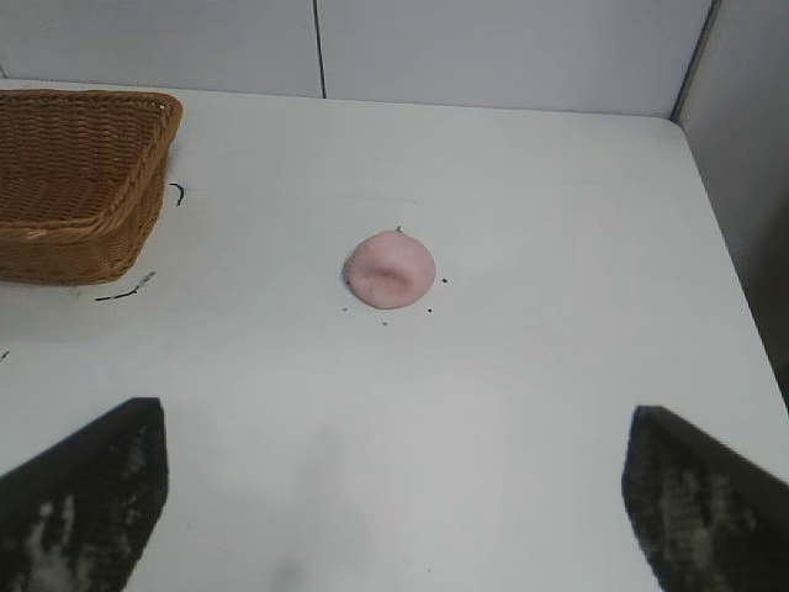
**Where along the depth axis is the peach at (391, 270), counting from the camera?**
about 18.3 in

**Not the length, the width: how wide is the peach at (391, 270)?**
about 2.5 in

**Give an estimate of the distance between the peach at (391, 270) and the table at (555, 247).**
about 6.1 in

